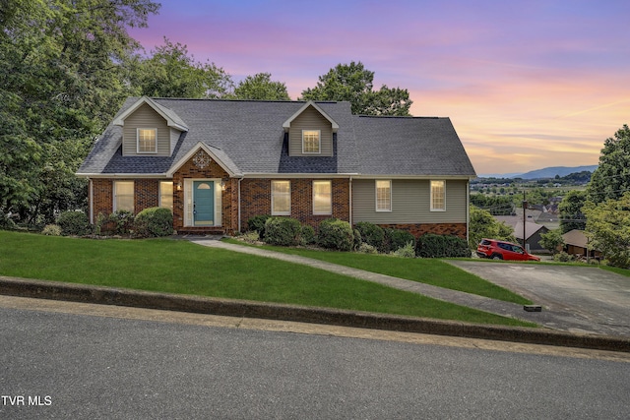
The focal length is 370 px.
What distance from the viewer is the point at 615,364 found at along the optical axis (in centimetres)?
571

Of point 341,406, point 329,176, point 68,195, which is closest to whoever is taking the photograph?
point 341,406

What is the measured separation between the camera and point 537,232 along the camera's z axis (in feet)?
216

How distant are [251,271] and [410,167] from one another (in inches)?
618

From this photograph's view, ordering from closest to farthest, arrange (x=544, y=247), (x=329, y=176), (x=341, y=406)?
1. (x=341, y=406)
2. (x=329, y=176)
3. (x=544, y=247)

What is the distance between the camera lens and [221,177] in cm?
1941

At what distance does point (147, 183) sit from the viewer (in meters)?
20.3

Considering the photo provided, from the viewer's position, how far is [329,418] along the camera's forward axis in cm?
366

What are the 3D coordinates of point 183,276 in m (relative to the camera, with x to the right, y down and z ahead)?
(-3.25, 1.65, 9.04)

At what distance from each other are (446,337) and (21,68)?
2260 centimetres

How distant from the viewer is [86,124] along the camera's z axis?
21922 millimetres

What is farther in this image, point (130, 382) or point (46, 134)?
point (46, 134)

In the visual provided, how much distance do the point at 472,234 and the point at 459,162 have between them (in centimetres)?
2141

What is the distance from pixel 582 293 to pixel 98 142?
24.4 m

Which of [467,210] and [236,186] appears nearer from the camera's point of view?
[236,186]

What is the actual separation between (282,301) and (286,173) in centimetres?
1411

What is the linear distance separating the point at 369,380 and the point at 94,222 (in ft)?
66.0

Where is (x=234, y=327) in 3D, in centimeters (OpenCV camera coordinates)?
(-138, 201, 629)

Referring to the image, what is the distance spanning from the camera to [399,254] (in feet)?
62.8

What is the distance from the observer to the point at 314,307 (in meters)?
7.08

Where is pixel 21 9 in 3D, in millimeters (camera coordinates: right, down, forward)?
(-14687, -10037, 18297)

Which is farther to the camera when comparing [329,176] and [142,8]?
[142,8]

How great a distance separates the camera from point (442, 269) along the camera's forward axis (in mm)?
12570
